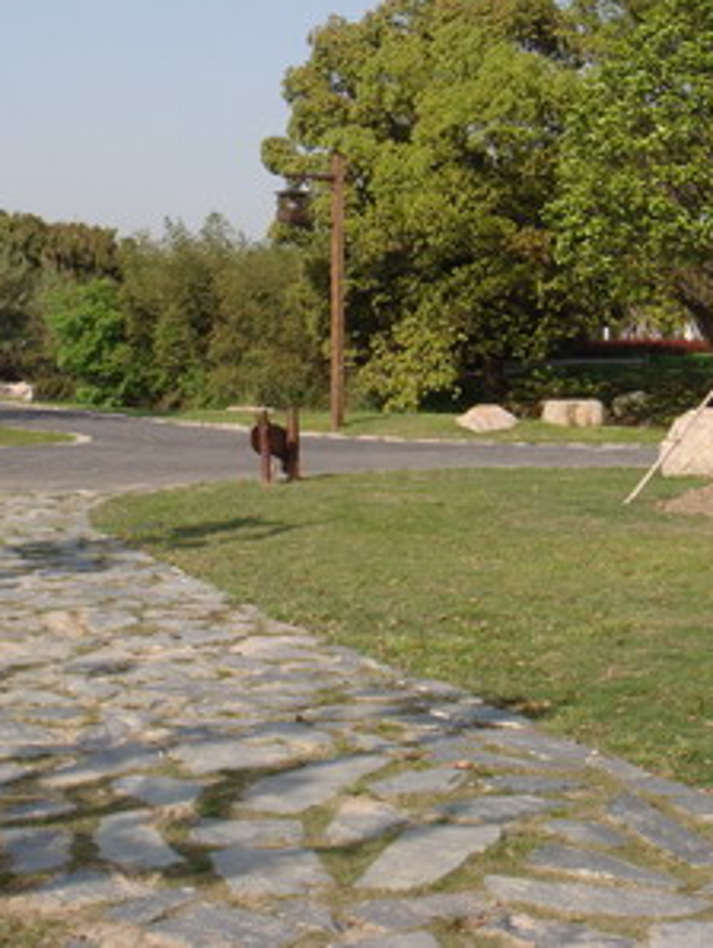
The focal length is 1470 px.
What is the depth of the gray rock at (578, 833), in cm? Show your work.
Endpoints: (542, 824), (625, 841)
Real span ≈ 25.8 cm
Apparent span = √((625 − 542)² + (841 − 824)²) = 85 px
Depth = focal length × real span ÷ apparent span = 1470 × 25.8 ÷ 85 = 446.2 cm
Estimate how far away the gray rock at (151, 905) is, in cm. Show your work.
Endpoints: (111, 918), (194, 892)
Real span ≈ 22.8 cm
Apparent span = √((194 − 111)² + (918 − 892)²) = 87 px
Depth = focal length × real span ÷ apparent span = 1470 × 22.8 ÷ 87 = 385.2 cm
